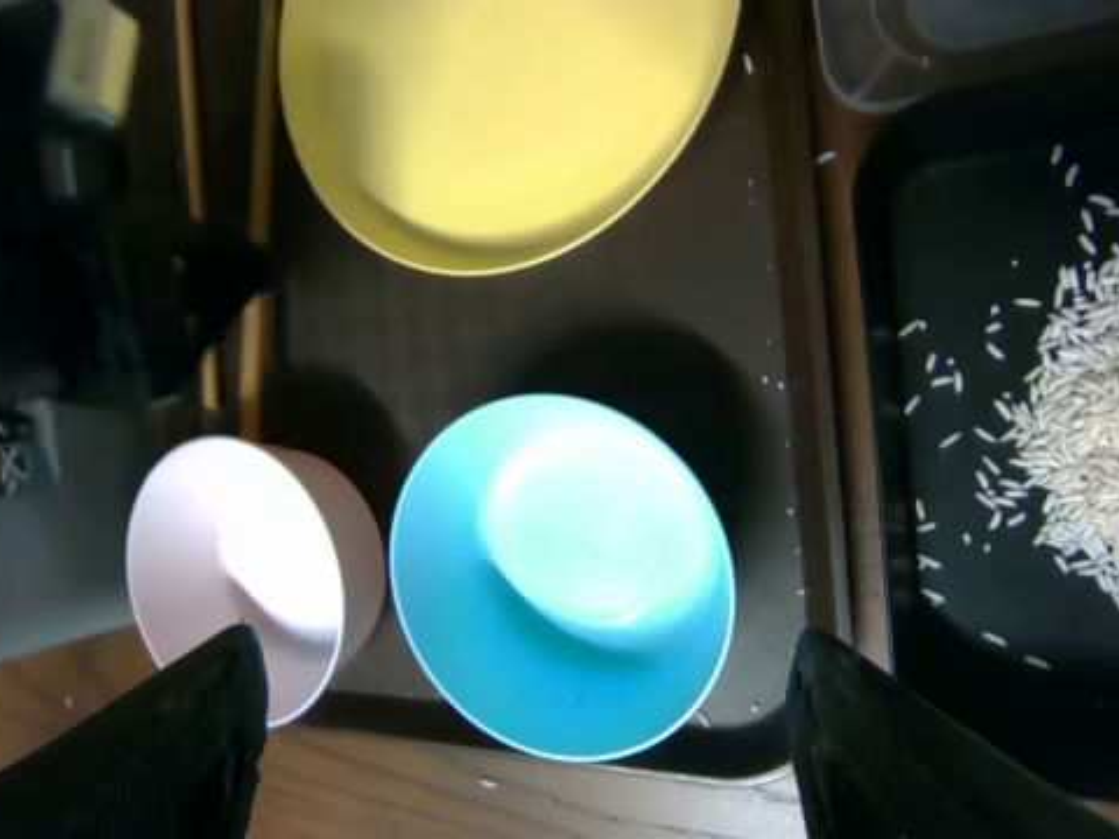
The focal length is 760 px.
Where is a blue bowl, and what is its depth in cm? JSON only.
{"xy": [562, 583], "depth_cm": 28.5}
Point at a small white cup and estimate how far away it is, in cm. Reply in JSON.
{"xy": [252, 539], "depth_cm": 35.0}
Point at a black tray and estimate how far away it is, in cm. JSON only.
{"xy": [968, 208], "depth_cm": 22.9}
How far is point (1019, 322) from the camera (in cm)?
22.5
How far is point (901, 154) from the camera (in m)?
0.23
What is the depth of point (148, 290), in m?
0.23
